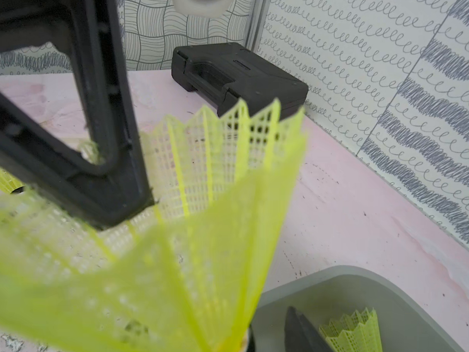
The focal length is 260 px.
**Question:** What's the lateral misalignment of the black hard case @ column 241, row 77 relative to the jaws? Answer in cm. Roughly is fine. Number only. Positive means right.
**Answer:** 4

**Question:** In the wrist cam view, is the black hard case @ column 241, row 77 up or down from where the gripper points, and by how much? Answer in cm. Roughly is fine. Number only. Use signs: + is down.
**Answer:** -3

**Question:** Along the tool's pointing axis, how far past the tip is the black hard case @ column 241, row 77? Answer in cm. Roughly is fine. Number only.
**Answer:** 44

